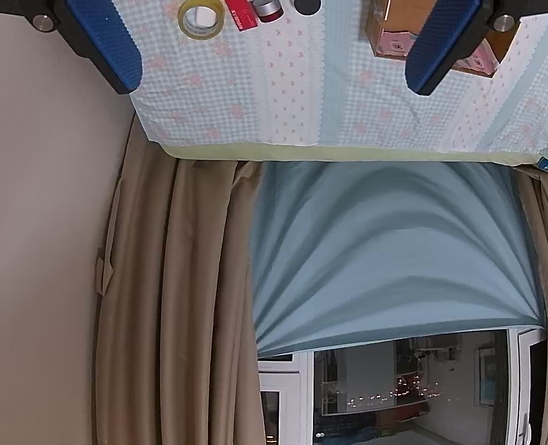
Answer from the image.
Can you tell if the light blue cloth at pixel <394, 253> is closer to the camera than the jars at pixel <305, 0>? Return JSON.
{"result": false}
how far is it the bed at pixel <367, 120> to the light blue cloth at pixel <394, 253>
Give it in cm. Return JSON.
{"result_cm": 54.3}
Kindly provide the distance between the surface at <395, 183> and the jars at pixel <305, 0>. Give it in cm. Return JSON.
{"result_cm": 92.8}
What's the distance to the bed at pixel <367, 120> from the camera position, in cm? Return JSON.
{"result_cm": 84.7}
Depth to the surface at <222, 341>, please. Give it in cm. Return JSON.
{"result_cm": 81.7}
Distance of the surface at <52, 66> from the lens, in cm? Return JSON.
{"result_cm": 55.9}
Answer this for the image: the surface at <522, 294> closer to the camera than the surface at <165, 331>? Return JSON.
{"result": false}
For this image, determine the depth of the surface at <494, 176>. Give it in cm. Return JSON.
{"result_cm": 123.5}
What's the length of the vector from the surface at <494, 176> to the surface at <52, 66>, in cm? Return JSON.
{"result_cm": 178.6}
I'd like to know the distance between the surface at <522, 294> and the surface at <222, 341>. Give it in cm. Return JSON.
{"result_cm": 123.0}
